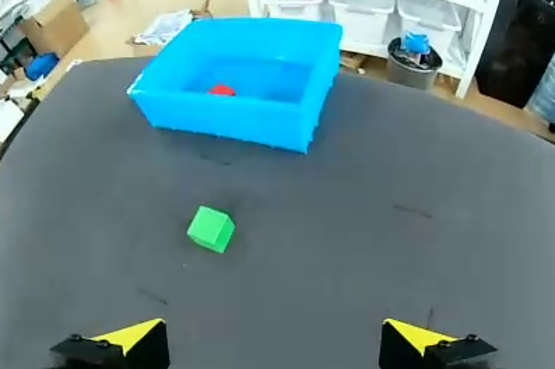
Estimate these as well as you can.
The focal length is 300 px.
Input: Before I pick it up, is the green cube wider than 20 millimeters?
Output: yes
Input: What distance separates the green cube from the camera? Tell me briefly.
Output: The green cube lies at roughly 255 millimeters from the camera.
